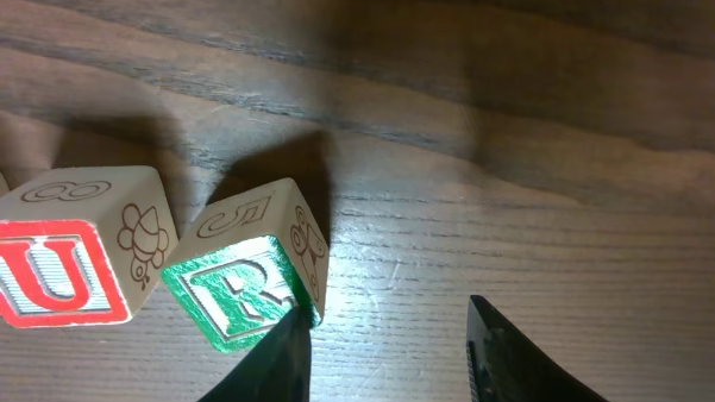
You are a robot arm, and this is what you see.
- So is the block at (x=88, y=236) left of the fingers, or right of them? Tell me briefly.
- Should be left.
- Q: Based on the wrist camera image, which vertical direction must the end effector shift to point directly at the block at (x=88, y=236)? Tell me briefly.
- Should be up.
